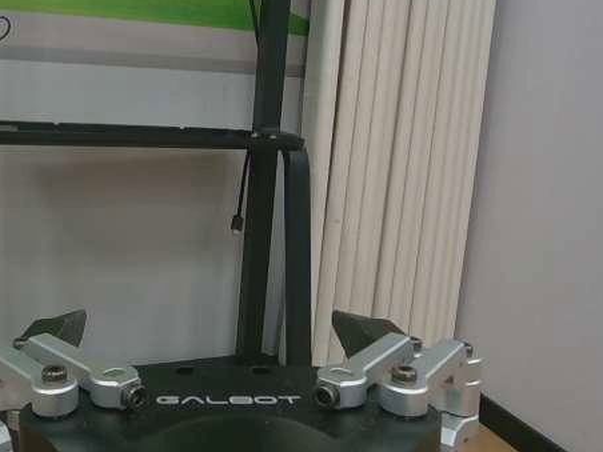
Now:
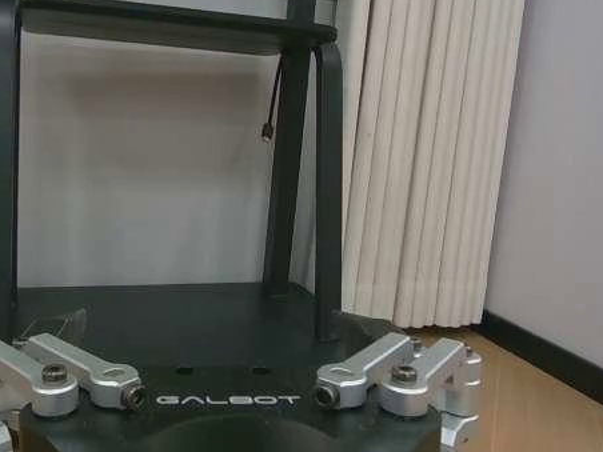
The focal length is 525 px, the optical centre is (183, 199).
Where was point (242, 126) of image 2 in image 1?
[211, 206]
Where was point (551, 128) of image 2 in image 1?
[512, 210]
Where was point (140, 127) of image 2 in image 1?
[109, 213]
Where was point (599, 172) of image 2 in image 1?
[556, 261]
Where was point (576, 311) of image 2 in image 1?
[535, 390]
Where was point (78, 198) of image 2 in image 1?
[48, 286]
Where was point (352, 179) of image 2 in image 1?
[321, 263]
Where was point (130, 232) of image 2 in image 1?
[101, 315]
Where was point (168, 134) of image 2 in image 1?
[138, 218]
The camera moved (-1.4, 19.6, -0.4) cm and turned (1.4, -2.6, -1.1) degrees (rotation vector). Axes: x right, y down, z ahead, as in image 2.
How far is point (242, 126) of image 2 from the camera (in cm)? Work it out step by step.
Match in image 1: (211, 206)
Lens distortion: small
Corrected for the turn = (211, 206) rotated by (-1.4, 2.6, 1.1) degrees = (235, 220)
Shift in y = 220 - 126 = 94 px
Pixels from centre = 220 - 199 = 21 px
Depth = (focal length * move down - pixels from centre * move ahead) / shift = (525 * 19.6 - 21 * (-0.4)) / 94 = (10290 - (-8.4)) / 94 = 10298.4 / 94 = 109.6 cm
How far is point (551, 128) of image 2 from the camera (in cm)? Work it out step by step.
Match in image 1: (512, 210)
Lens distortion: small
Corrected for the turn = (512, 210) rotated by (-1.4, 2.6, 1.1) degrees = (546, 230)
Shift in y = 230 - 128 = 102 px
Pixels from centre = 230 - 199 = 31 px
Depth = (focal length * move down - pixels from centre * move ahead) / shift = (525 * 19.6 - 31 * (-0.4)) / 102 = (10290 - (-12.4)) / 102 = 10302.4 / 102 = 101.0 cm
